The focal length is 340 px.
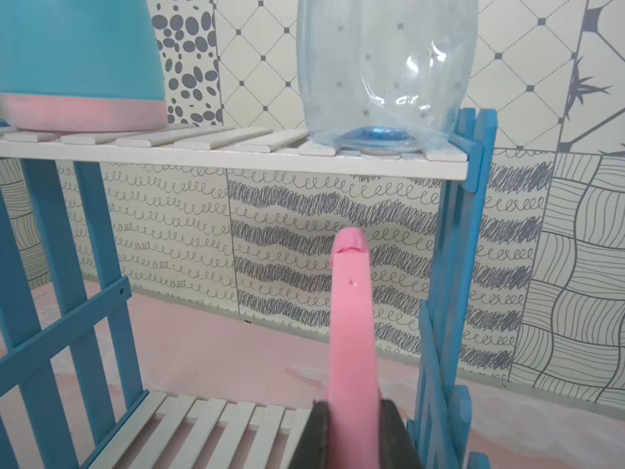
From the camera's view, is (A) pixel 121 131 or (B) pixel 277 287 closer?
(A) pixel 121 131

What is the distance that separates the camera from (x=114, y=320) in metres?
0.337

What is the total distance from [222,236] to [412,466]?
1.653ft

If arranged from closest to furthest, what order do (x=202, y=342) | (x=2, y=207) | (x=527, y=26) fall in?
(x=2, y=207) < (x=527, y=26) < (x=202, y=342)

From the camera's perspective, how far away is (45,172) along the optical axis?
0.262m

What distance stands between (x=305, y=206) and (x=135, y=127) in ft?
0.887

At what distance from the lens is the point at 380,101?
0.152m

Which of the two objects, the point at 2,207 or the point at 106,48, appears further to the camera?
the point at 2,207

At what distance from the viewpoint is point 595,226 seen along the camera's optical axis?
32.5 centimetres

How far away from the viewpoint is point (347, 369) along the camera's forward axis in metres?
0.095

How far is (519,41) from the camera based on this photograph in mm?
309

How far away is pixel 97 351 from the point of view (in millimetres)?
317

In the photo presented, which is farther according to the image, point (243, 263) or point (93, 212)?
point (243, 263)

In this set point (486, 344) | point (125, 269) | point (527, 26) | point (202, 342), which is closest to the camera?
point (527, 26)

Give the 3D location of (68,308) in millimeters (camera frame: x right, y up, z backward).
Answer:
(-189, -54, -290)

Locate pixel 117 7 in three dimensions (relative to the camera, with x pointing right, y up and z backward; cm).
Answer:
(-10.5, 11.6, -19.6)

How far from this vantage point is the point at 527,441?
324 mm

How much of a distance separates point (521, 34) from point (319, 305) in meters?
0.395

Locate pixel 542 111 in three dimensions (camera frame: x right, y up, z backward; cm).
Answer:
(23.6, 11.7, -31.7)

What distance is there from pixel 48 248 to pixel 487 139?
30.3 cm

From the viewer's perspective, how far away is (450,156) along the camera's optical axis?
0.503ft

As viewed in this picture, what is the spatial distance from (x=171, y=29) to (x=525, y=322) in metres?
0.580

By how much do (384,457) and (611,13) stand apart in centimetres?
40.0
